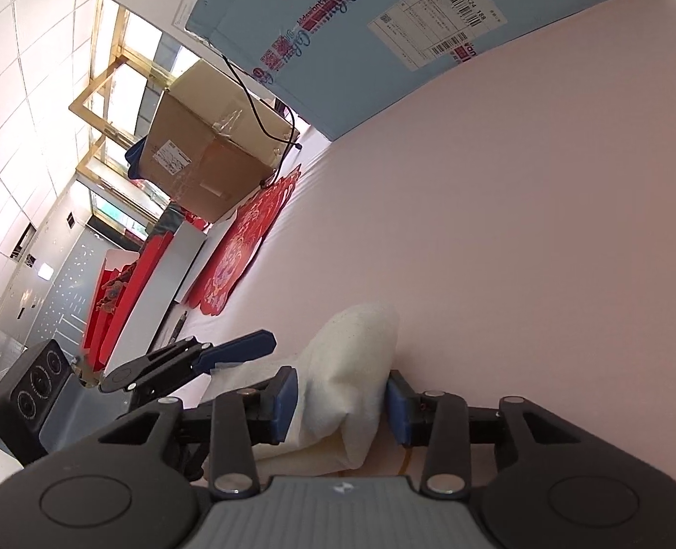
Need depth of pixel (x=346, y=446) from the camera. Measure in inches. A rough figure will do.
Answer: 5 inches
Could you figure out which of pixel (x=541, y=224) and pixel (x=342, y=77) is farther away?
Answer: Pixel (x=342, y=77)
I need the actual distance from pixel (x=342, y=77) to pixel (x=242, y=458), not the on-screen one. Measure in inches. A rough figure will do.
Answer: 17 inches
